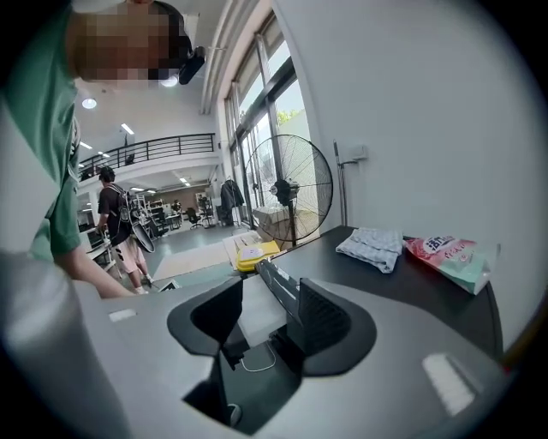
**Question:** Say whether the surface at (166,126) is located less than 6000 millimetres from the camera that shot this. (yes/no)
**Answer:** Yes.

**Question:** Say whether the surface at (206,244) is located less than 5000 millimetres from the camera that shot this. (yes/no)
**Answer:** Yes.

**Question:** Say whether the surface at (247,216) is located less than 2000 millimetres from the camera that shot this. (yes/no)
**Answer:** No.

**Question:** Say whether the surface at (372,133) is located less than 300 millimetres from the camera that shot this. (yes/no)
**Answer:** No.

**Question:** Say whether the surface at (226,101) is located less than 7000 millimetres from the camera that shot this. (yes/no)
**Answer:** Yes.

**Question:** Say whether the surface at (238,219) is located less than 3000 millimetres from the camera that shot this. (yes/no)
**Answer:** No.

